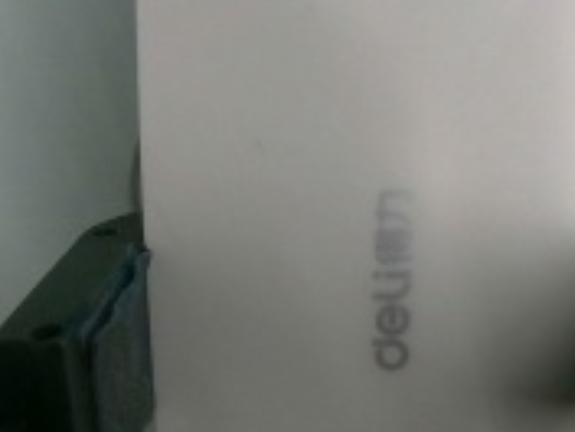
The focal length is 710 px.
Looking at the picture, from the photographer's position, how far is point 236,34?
0.084m

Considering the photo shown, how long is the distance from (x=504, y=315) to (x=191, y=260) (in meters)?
0.039

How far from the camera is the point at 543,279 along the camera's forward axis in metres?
0.085

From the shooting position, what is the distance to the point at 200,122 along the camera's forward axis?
0.282 feet

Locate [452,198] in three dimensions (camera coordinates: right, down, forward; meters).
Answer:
(0.020, -0.002, 0.084)

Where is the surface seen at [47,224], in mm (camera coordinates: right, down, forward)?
(-40, 1, 122)

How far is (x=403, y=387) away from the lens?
89 mm

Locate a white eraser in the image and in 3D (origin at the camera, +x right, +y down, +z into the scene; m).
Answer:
[387,178], at (0.012, -0.004, 0.085)

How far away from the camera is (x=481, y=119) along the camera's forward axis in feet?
0.272

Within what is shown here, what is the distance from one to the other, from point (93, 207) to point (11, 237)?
1.6 centimetres

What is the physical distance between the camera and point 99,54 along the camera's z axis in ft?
0.378

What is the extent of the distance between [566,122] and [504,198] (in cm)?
1.1

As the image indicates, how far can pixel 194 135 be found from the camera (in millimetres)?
86

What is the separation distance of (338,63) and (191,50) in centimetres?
1.7

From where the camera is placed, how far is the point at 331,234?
86mm
